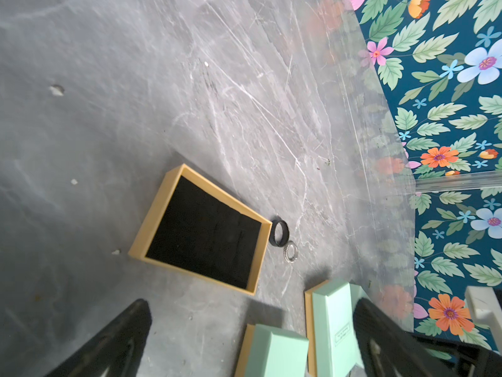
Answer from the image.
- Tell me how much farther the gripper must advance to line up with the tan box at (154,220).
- 2.3 cm
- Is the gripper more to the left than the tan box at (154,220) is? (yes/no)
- no
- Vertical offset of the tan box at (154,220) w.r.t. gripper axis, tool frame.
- 2.9 cm up
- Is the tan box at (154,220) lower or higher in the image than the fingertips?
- higher
